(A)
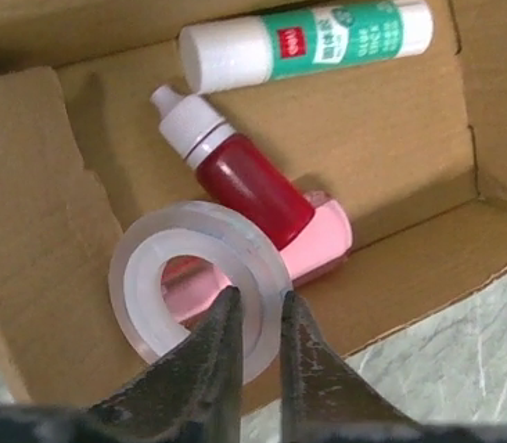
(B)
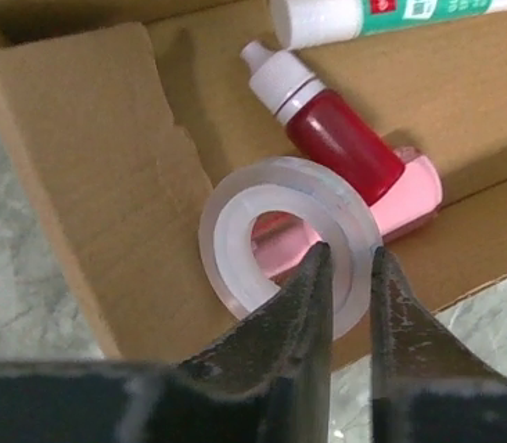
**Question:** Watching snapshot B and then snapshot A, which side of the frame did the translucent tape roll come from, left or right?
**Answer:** Right.

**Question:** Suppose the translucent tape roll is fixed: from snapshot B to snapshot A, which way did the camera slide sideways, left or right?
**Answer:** Right.

